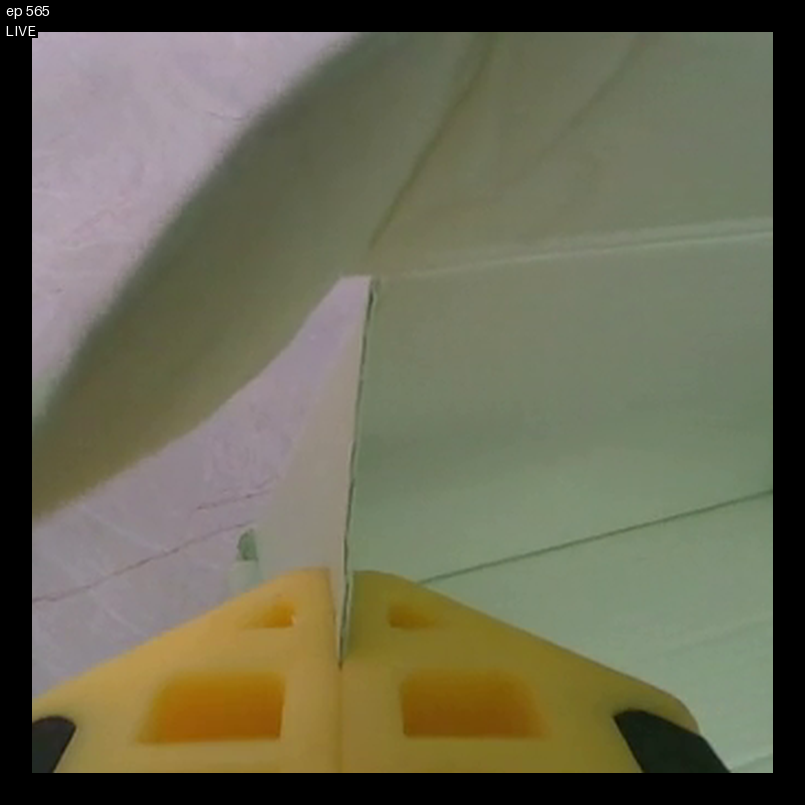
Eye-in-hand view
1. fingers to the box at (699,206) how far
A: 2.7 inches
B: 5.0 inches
A
